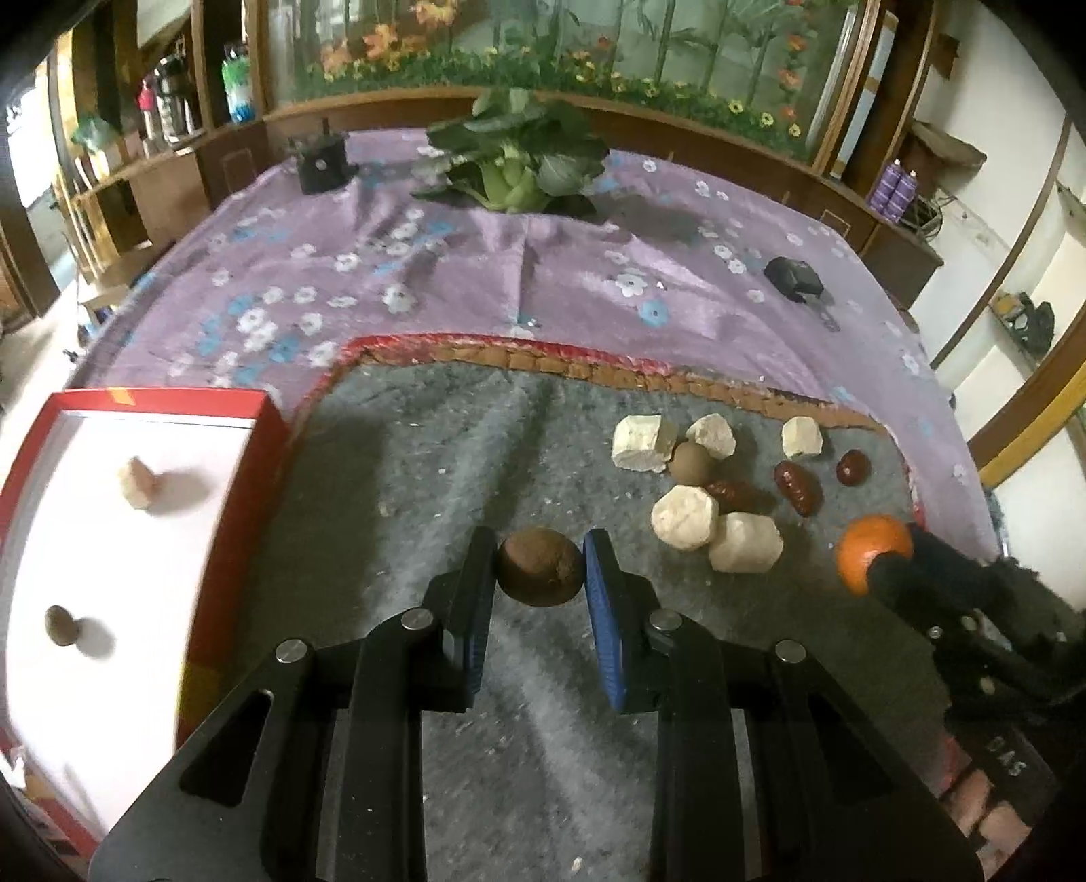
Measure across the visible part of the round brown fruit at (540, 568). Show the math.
Actual size ~ 2.3 cm
Endpoints: (540, 526), (540, 607)
Size in pixels = 607 - 526 = 81 px
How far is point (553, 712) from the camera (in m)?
0.132
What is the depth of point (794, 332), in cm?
29.6
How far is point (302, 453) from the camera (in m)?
0.178
